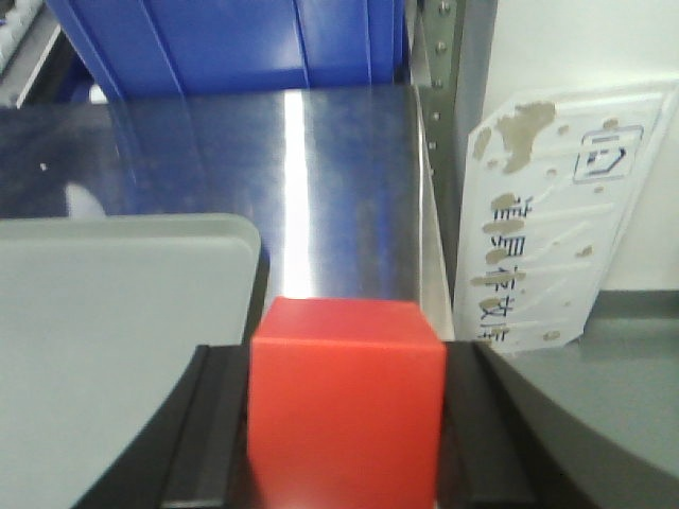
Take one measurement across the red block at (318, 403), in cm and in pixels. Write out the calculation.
Physical span ≈ 3.2 cm
Edges: (248, 401), (442, 408)
Apparent span = √((442 - 248)² + (408 - 401)²) = 194 px
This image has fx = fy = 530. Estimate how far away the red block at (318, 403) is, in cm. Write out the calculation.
Depth = focal length × physical span / apparent span = 530 × 3.2 / 194 = 8.7 cm
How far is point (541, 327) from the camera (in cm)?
114.0
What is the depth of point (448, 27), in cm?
61.7
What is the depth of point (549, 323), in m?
1.13
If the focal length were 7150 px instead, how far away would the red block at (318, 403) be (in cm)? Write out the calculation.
Depth = focal length × physical span / apparent span = 7150 × 3.2 / 194 = 117.9 cm
